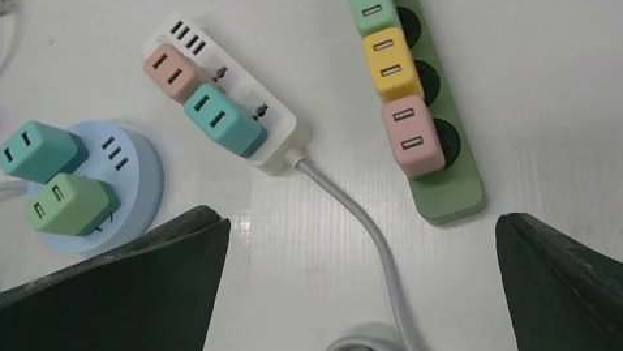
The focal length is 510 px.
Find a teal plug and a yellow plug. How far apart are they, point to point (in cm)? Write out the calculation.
Teal plug: at (224, 122), depth ≈ 32.8 cm
Yellow plug: at (392, 69), depth ≈ 30.9 cm
Difference in the image plane ≈ 11.1 cm
Depth difference = 32.8 - 30.9 = 1.9 cm
Distance = √(difference in the image plane² + depth difference²) = √(11.1² + 1.9²) = 11.3 cm
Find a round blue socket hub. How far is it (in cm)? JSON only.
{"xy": [124, 159], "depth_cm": 39.9}
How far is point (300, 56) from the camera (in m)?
0.414
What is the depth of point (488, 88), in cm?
37.0
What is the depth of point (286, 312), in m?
0.367
